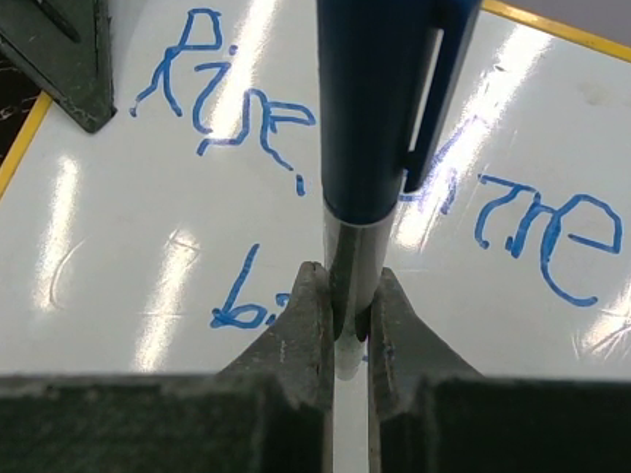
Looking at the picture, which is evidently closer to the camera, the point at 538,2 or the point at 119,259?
the point at 119,259

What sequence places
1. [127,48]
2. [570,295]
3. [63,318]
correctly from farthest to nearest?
1. [127,48]
2. [63,318]
3. [570,295]

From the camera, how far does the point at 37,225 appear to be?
0.23m

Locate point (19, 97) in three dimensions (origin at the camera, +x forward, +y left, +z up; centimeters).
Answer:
(46.0, 23.1, 11.0)

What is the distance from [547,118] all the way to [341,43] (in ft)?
0.61

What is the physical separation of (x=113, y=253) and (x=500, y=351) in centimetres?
14.7

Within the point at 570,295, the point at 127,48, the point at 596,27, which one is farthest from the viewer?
the point at 596,27

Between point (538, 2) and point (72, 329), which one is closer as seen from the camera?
point (72, 329)

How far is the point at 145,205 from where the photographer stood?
0.23m

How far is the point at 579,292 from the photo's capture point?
19.8 cm

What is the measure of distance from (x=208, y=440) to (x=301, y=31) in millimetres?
215

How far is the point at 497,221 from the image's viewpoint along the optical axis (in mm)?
207

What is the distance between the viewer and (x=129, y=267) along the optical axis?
0.22 meters

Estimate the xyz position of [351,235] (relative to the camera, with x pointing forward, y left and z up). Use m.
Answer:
(0.083, -0.005, 0.000)

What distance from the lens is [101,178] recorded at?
0.23m

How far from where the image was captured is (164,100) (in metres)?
0.24

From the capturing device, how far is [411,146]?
6.4cm

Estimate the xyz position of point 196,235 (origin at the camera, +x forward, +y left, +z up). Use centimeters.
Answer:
(22.0, 4.4, 0.1)

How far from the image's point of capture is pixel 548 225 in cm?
20.4

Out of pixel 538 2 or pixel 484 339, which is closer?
pixel 484 339

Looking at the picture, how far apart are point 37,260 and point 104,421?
0.21 m

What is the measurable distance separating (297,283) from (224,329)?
0.280ft
